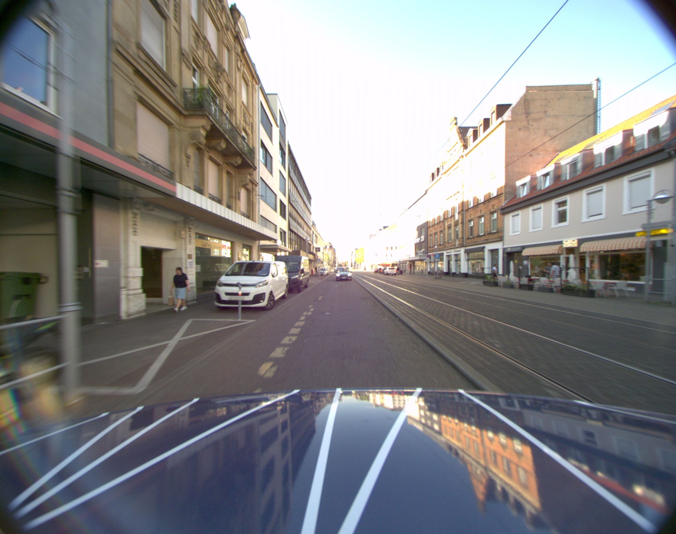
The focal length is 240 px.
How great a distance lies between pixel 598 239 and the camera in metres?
15.2

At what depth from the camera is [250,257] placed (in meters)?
17.2

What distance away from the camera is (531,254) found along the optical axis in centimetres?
2000

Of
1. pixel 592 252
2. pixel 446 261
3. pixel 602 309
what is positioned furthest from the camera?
pixel 446 261

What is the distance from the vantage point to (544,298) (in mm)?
12274

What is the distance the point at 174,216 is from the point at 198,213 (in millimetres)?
1160

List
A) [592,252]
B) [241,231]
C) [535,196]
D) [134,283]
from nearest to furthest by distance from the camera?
1. [134,283]
2. [241,231]
3. [592,252]
4. [535,196]

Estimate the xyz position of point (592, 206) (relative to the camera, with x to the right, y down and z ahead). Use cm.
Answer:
(1681, -421, 1579)

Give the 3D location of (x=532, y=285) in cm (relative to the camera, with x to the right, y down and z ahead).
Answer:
(1421, 116, 1744)

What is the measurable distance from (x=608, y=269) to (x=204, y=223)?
81.7 ft

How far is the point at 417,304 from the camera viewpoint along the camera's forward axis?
9842 millimetres

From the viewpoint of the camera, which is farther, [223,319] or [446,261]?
[446,261]

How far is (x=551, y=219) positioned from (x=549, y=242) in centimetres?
185

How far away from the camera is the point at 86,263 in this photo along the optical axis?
19.7ft

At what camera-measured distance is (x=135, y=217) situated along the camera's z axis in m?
7.32

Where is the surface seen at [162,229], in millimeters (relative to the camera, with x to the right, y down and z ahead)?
(-6700, -1519, 8976)

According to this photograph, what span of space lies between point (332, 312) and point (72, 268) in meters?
7.30

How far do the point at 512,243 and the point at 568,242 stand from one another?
21.0 ft

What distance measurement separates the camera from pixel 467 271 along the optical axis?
103ft

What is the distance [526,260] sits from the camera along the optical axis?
69.7ft

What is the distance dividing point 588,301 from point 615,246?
564 centimetres

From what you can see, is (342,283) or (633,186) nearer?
(633,186)

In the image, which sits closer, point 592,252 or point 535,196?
point 592,252
